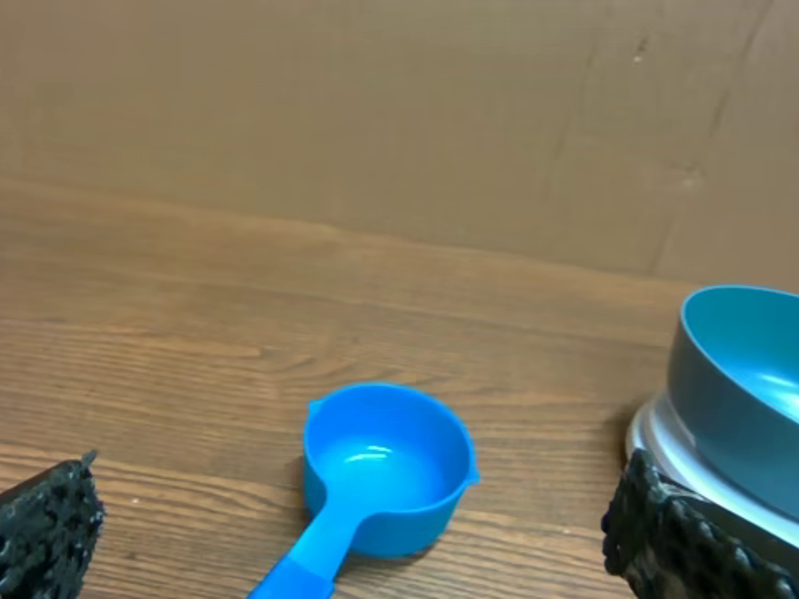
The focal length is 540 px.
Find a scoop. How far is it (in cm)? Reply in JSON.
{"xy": [388, 466], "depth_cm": 31.0}
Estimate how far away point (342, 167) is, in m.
0.585
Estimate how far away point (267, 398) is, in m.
0.357
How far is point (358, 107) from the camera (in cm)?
55.3
